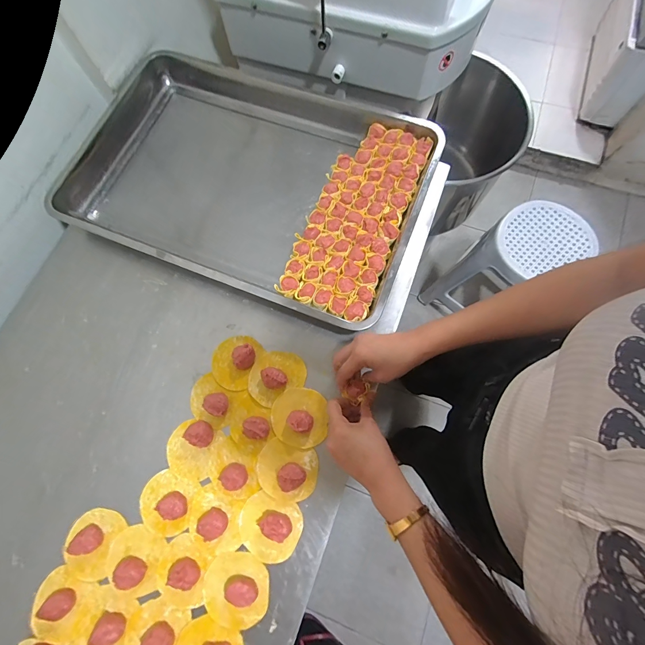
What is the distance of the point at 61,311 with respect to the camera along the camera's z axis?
1.732ft

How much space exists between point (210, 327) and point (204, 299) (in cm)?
5.2

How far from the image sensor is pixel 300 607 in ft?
1.331

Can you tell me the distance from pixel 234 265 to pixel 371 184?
0.876ft

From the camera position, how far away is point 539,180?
1457 mm

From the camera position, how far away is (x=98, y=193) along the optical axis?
1.957 feet

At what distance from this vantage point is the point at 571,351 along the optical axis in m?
0.203

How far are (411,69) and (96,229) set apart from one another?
65.8cm

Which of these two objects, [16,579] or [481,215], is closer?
[16,579]

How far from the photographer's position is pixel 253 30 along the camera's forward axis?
0.672 metres

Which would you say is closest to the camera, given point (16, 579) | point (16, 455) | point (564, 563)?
point (564, 563)

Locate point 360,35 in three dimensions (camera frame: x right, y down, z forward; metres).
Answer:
(0.072, -0.548, 0.612)

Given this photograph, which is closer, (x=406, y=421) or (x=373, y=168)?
(x=373, y=168)

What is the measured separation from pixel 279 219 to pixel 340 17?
0.400 metres

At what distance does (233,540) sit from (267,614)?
96mm

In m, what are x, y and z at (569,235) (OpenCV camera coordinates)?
(0.685, -0.240, 0.887)

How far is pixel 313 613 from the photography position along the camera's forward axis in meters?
1.024

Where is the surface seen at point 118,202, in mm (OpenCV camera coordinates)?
(-377, -222, 589)

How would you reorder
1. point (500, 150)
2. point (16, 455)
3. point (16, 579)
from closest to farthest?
1. point (16, 579)
2. point (16, 455)
3. point (500, 150)

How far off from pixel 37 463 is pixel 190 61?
2.448 feet

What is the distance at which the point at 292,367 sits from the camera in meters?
0.486

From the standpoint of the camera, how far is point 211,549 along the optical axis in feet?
1.389

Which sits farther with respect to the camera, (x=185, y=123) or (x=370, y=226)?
(x=185, y=123)
